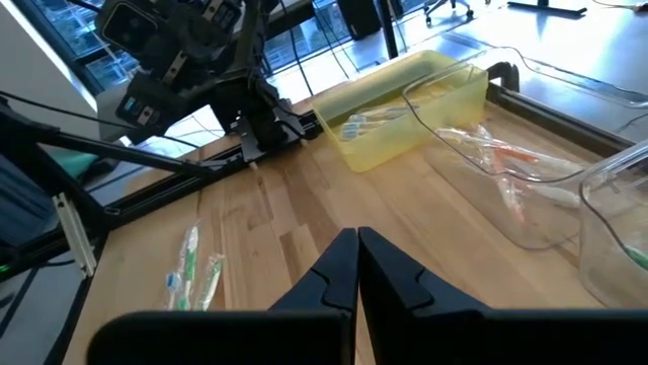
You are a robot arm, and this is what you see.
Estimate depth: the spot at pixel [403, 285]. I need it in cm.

Depth: 7 cm.

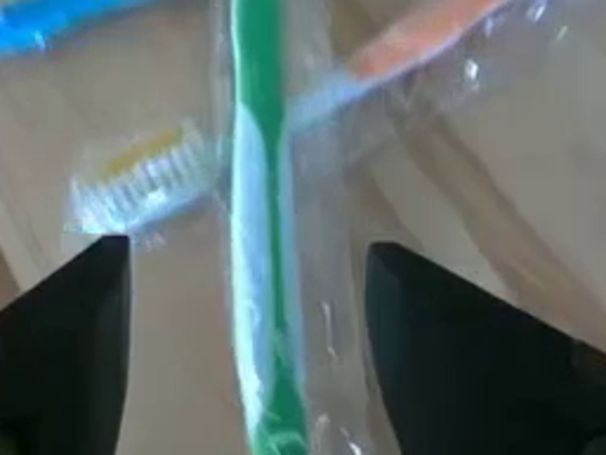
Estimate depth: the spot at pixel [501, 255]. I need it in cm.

Depth: 17 cm.

